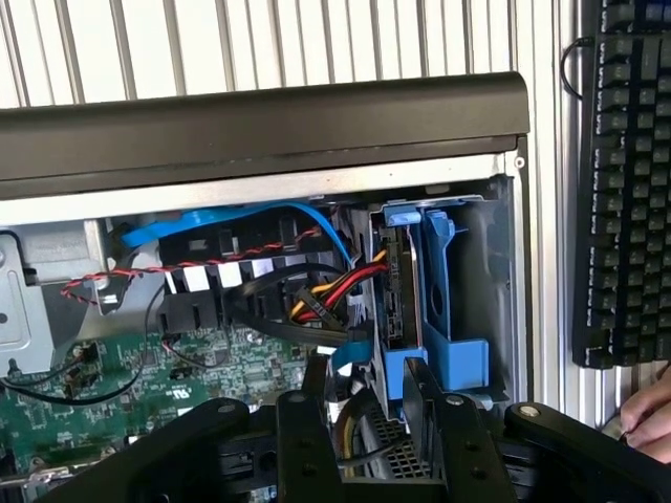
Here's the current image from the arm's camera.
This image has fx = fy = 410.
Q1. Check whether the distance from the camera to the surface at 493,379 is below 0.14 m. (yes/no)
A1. No.

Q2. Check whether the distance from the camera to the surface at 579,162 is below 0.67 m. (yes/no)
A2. Yes.

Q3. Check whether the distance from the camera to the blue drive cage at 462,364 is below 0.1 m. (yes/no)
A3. No.

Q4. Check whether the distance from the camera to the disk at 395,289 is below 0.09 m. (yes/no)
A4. No.

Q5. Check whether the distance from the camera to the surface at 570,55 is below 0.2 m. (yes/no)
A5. No.

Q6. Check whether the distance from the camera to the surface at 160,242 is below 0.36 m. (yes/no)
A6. Yes.

